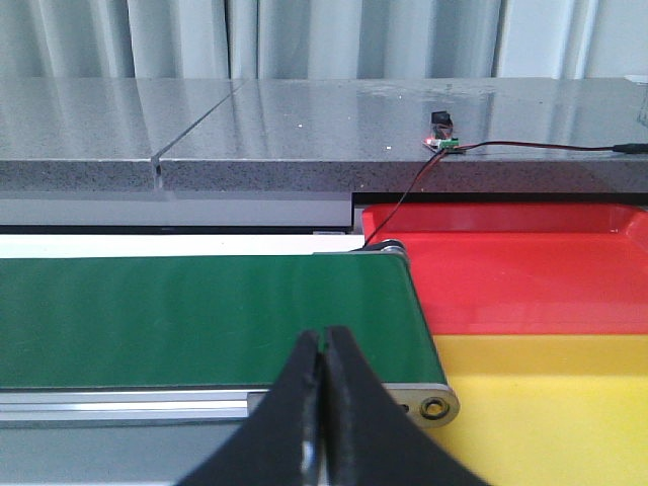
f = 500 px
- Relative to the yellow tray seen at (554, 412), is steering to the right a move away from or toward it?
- toward
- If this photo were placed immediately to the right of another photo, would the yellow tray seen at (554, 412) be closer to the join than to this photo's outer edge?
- no
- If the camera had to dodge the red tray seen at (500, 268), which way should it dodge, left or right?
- left
